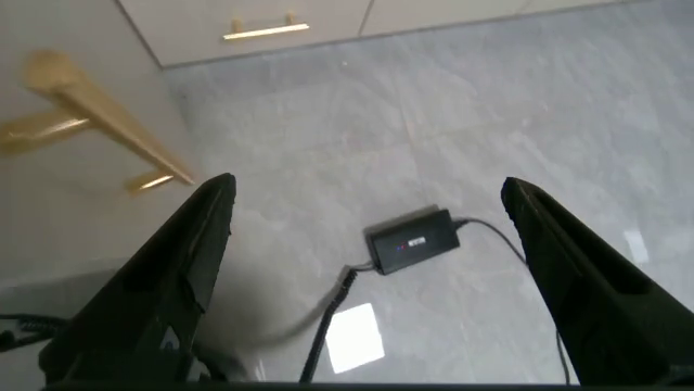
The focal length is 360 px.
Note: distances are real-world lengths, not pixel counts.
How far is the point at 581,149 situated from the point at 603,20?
429 millimetres

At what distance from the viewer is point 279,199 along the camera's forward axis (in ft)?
2.715

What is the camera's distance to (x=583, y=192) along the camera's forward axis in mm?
1022

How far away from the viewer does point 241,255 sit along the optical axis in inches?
31.20

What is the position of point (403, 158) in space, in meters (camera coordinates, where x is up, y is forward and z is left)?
(0.095, 0.902, -0.152)

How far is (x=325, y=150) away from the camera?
2.839 feet

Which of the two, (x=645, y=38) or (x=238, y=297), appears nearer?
(x=238, y=297)

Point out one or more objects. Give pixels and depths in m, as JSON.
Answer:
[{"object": "black power adapter", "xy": [412, 241], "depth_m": 0.846}]

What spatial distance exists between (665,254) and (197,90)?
1387mm

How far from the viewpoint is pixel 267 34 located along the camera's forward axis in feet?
2.054

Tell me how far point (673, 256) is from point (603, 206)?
27.4 centimetres

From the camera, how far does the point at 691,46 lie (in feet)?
3.786

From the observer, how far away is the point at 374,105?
0.906 metres

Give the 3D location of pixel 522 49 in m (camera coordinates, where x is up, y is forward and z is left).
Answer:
(0.425, 1.024, -0.519)

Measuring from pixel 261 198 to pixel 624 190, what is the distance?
3.461ft

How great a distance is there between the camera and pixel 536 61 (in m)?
1.031

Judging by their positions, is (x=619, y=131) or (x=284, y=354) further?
(x=619, y=131)
